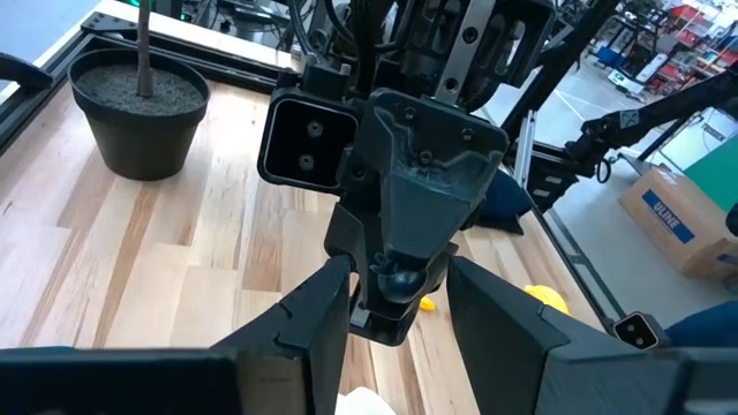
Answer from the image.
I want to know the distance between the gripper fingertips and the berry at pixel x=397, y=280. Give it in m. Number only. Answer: 0.006
